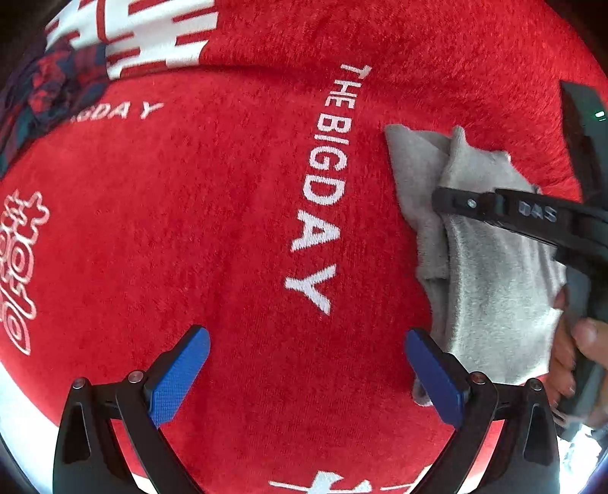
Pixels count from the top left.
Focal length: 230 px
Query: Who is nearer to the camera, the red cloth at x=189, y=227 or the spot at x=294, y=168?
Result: The red cloth at x=189, y=227 is closest.
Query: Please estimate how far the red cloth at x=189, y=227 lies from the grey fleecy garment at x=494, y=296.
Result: It's about 25.5 centimeters.
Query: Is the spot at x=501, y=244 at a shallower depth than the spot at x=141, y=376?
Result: no
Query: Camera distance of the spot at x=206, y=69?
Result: It's about 19.6 centimeters away.
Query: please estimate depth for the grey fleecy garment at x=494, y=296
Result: The camera is 15.2 centimeters from the grey fleecy garment at x=494, y=296.
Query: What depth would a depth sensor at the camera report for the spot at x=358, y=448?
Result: Depth: 13.2 centimeters.
